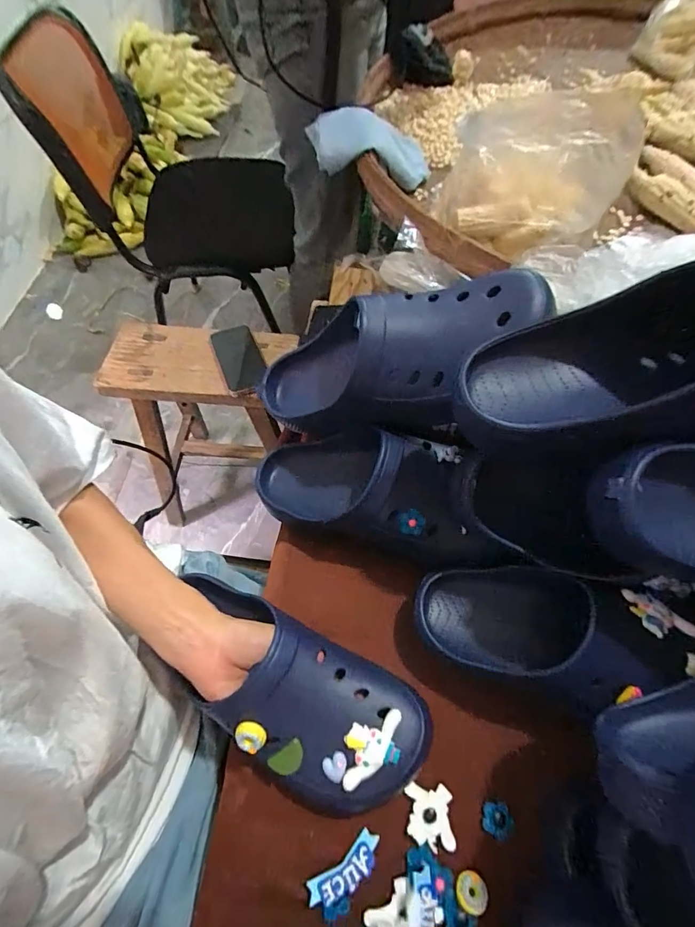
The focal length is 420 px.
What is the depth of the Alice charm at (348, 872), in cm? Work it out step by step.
Endpoints: (307, 905), (379, 839)
Actual size ≈ 7.6 cm
Size in the image = √((379 − 307)² + (905 − 839)²) = 98 px
Depth = focal length × actual size ÷ size in the image = 420 × 7.6 ÷ 98 = 32.6 cm
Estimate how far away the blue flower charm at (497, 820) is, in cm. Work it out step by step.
Endpoints: (498, 800), (498, 841)
Actual size ≈ 3.4 cm
Size in the image = 841 − 800 = 41 px
Depth = focal length × actual size ÷ size in the image = 420 × 3.4 ÷ 41 = 34.8 cm
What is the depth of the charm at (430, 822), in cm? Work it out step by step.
Endpoints: (437, 784), (437, 852)
Actual size ≈ 5.6 cm
Size in the image = 852 − 784 = 68 px
Depth = focal length × actual size ÷ size in the image = 420 × 5.6 ÷ 68 = 34.6 cm
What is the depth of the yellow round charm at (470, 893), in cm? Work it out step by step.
Endpoints: (471, 870), (471, 917)
Actual size ≈ 3.6 cm
Size in the image = 917 − 870 = 47 px
Depth = focal length × actual size ÷ size in the image = 420 × 3.6 ÷ 47 = 32.2 cm
